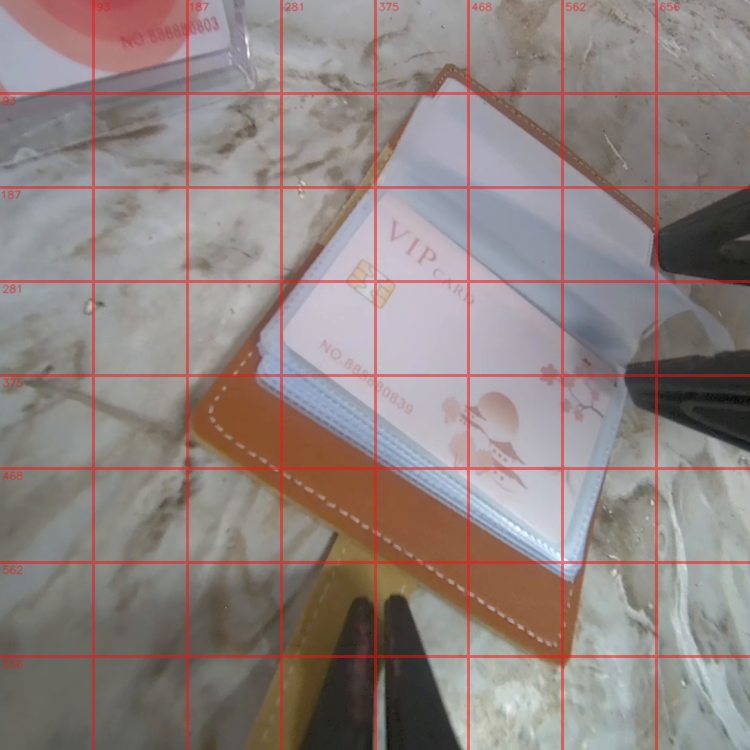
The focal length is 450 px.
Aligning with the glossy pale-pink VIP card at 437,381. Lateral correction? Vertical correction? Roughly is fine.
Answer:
2 centimeters to the right; 3 centimeters up
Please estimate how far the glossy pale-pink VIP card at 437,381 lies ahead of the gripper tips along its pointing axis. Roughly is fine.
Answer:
4 centimeters
